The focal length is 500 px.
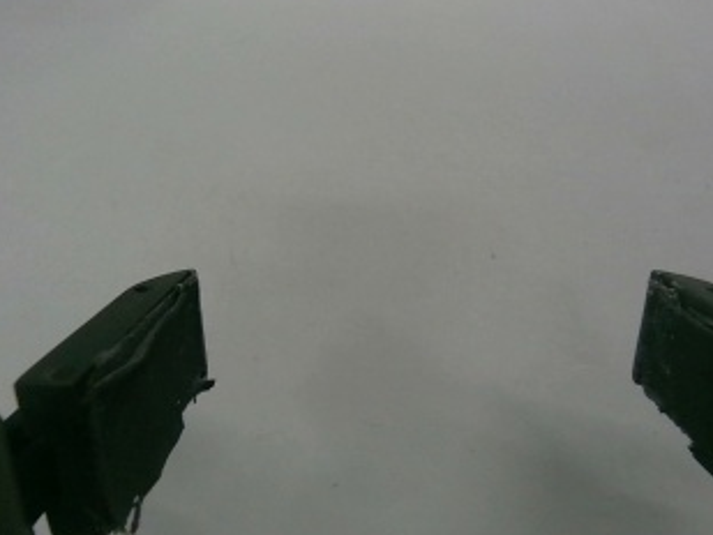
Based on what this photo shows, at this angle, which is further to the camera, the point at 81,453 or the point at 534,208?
the point at 534,208

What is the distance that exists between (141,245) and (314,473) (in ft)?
0.303

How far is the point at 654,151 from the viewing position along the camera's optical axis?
17.4cm

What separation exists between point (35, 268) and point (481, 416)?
0.466 feet

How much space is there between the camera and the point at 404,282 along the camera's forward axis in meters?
0.149

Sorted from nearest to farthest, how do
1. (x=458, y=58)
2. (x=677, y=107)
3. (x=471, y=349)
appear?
(x=471, y=349) → (x=677, y=107) → (x=458, y=58)

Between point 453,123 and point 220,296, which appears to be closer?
point 220,296

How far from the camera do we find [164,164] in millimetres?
185

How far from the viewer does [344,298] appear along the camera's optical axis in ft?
0.483

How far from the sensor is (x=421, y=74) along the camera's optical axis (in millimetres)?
207

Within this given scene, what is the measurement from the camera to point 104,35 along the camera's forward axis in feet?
0.790

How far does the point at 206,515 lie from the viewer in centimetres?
11.7

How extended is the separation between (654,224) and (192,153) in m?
0.161

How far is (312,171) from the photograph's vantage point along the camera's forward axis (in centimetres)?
17.8

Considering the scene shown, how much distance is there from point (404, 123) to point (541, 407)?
115 millimetres

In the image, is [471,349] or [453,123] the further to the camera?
[453,123]

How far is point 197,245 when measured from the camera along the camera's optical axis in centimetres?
16.2

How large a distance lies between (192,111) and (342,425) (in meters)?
0.141

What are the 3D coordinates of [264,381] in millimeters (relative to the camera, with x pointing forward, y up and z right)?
(134, -30, -24)

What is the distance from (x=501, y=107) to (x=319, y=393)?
0.131 m

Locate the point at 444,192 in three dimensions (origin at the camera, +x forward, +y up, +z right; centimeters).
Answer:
(16.9, 2.5, 3.0)

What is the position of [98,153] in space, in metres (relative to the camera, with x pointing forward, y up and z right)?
(0.191, 0.043, -0.097)

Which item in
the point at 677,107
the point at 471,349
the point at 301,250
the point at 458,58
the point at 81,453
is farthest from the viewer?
the point at 458,58
